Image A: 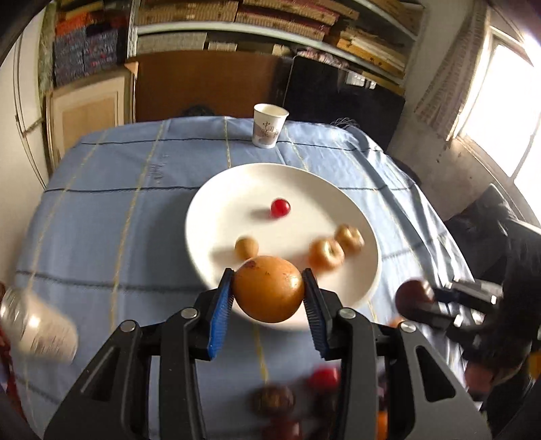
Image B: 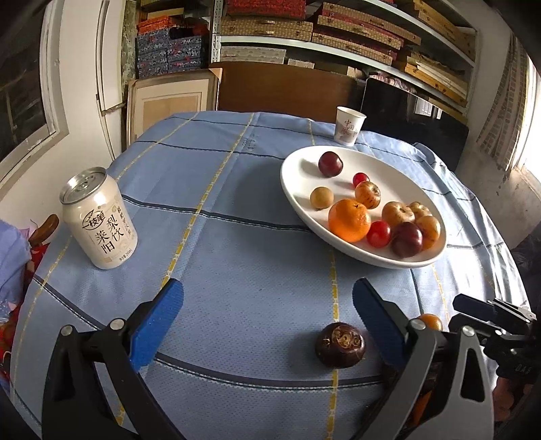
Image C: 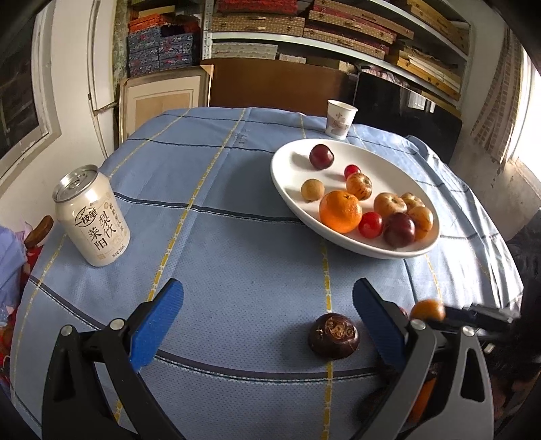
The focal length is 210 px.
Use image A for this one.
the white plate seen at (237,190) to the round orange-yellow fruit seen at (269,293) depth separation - 207 millimetres
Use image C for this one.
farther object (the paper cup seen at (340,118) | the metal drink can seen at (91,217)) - The paper cup
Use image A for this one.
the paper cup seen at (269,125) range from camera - 393 millimetres
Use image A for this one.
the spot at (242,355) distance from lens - 179 millimetres
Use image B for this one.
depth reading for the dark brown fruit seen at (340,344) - 129 millimetres
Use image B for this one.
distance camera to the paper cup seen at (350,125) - 413 millimetres
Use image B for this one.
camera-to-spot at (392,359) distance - 60 millimetres
